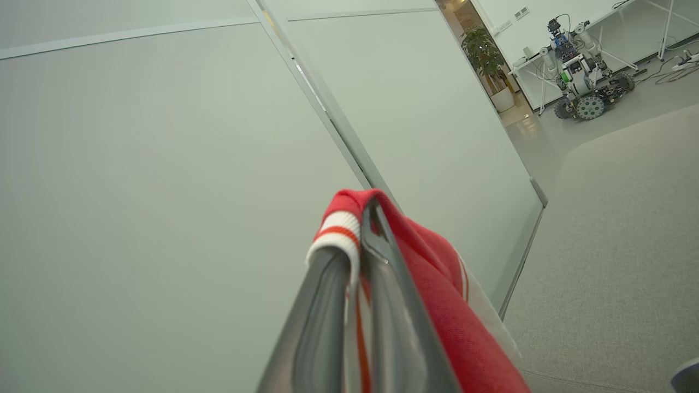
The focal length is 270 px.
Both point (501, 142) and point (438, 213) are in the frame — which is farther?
point (501, 142)

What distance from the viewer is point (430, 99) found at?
102.9 centimetres

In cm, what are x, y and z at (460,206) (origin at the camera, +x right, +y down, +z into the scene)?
(39.6, 6.4, 95.8)

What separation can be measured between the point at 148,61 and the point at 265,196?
345mm

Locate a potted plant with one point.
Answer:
[483,55]

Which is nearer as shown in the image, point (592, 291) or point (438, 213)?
point (592, 291)

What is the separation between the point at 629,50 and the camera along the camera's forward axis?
260.2cm

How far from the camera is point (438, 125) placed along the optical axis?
39.68 inches

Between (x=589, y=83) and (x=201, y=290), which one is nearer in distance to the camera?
(x=201, y=290)

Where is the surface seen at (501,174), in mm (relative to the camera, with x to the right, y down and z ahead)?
(683, -63, 1198)

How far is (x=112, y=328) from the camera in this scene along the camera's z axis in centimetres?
37.3

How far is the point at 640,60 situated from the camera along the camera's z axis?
2.590 meters

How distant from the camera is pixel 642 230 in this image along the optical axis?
516 mm

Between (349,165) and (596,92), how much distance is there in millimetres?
2778

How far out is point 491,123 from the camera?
128.3 cm

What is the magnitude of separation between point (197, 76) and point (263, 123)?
16.1 centimetres

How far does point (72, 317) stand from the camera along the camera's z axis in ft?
1.149

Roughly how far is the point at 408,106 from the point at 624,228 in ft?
2.183
